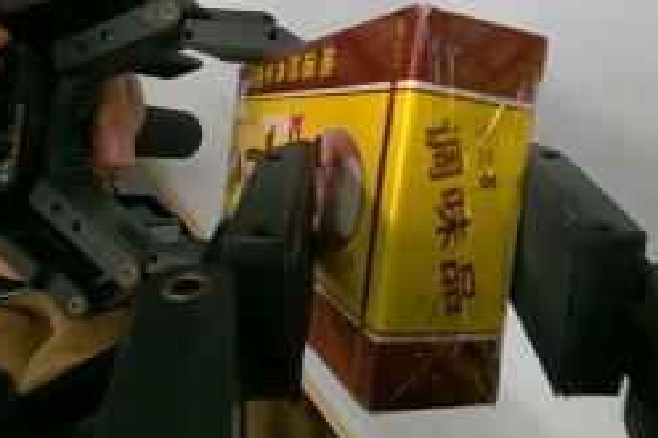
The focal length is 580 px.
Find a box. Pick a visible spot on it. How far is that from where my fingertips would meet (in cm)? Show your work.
Where the fingertips would meet: at (402, 180), depth: about 11.2 cm
Box: at (407, 91), depth: about 9.3 cm
Forward = object depth - fingertip depth = 9.3 - 11.2 = -1.9 cm
Right of the fingertips: about -0.1 cm
Down from the fingertips: about -1.5 cm
Straight-line distance = sqrt(forward^2 + right^2 + down^2) = sqrt((-1.9)^2 + (-0.1)^2 + (-1.5)^2) = 2.4 cm
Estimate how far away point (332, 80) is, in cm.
11.8
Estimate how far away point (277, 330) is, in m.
0.071
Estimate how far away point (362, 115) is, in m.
0.103
